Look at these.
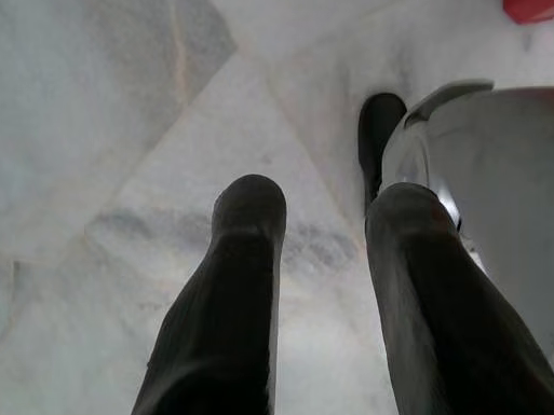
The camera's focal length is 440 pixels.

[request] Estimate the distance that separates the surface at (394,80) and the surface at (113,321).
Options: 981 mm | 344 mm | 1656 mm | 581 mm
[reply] 581 mm
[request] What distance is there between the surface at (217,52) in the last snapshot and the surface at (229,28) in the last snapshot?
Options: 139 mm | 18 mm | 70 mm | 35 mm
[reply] 35 mm
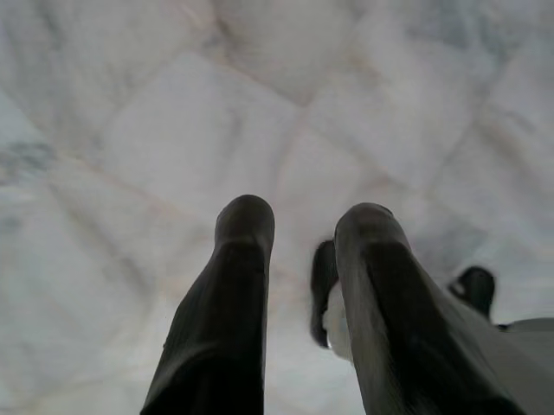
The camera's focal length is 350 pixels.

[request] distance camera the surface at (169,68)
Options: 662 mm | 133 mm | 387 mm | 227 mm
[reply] 662 mm
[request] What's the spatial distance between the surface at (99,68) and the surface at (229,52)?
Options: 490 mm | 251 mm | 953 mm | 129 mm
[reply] 251 mm
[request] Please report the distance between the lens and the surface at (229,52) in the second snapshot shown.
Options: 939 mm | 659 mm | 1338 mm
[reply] 659 mm
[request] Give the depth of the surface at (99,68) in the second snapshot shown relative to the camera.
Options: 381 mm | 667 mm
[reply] 667 mm
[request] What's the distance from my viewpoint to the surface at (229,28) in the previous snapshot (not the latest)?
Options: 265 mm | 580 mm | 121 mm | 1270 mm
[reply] 580 mm
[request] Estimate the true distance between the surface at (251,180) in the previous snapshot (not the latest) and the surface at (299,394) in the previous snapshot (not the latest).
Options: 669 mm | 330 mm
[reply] 669 mm
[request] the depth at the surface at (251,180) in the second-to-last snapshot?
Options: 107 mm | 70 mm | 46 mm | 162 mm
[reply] 107 mm
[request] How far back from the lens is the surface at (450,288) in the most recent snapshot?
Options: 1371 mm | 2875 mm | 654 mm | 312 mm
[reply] 654 mm
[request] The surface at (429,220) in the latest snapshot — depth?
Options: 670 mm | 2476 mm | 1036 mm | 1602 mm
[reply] 670 mm
